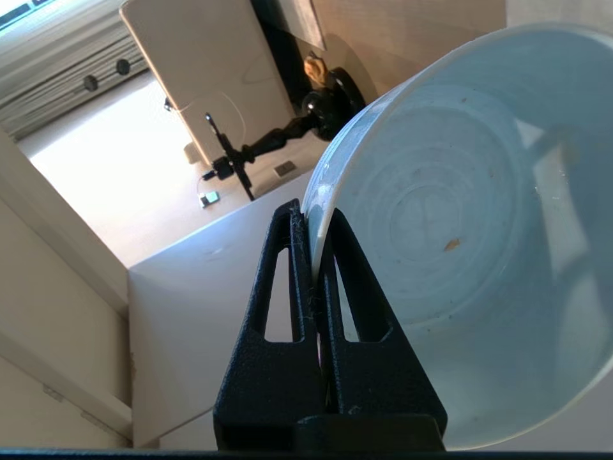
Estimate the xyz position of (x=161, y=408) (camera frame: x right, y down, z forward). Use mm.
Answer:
(-182, 222, 497)

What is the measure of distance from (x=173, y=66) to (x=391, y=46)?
1164 millimetres

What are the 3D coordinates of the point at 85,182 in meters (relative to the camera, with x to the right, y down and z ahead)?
(-1.340, -0.289, 2.399)

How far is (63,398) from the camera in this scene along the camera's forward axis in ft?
1.44

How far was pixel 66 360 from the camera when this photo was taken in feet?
1.54

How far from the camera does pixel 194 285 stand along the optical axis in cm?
64.0

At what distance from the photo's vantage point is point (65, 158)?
2.76m

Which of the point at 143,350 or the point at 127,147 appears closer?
the point at 143,350

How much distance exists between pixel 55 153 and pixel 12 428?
10.001 feet

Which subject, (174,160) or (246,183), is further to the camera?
(174,160)

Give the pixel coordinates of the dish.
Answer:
(475, 237)

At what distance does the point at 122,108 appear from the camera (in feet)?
10.29

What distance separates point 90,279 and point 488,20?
2.740 ft

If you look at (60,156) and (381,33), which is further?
(60,156)

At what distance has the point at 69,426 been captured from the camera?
42.9 centimetres

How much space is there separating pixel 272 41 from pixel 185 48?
17.48 inches

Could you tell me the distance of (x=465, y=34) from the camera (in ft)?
2.87

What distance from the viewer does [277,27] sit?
2.07 meters
